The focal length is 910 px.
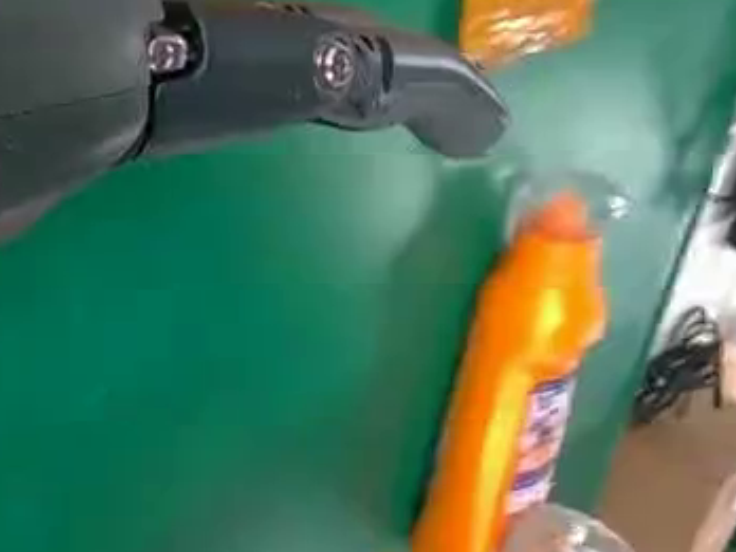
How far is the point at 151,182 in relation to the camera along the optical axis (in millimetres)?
316

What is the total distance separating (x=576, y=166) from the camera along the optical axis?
0.611 metres

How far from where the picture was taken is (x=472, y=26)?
0.440 metres

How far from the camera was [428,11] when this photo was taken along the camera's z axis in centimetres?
41.5
